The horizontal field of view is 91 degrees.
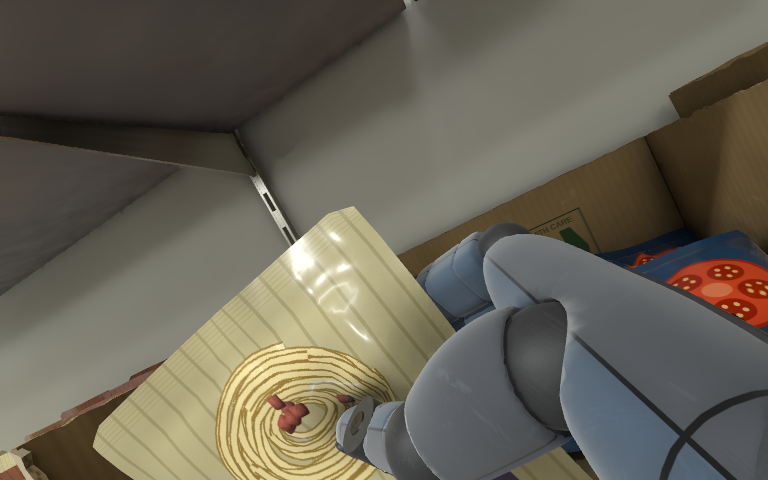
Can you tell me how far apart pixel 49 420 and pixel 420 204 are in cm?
79.6

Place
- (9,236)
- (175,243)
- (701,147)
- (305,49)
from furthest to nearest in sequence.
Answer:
(175,243)
(9,236)
(305,49)
(701,147)

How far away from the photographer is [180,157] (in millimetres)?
375

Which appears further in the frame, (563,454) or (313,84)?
(313,84)

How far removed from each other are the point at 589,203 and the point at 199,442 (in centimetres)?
40.2

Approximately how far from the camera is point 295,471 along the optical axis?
139 mm

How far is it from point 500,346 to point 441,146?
1.286ft

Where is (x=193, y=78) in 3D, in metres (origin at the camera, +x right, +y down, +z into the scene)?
(-0.161, -0.136, 0.318)

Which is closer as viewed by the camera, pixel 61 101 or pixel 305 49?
pixel 61 101

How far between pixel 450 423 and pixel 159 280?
607 mm

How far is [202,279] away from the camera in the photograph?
551mm

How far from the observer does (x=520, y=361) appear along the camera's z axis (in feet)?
0.219

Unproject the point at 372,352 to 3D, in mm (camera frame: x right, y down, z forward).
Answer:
(-4, 37, 124)

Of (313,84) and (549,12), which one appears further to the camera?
(313,84)

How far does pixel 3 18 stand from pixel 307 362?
0.226 m

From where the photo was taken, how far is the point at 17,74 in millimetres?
220

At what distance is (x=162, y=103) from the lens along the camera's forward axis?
330mm

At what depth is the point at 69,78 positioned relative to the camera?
244mm

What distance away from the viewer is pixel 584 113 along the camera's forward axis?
399mm

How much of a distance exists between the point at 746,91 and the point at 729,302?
0.125 meters

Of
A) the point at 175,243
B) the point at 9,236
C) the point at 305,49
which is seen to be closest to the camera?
the point at 305,49

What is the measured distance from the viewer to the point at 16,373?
685 mm

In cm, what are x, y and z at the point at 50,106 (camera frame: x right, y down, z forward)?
(-23.0, -9.2, 26.0)
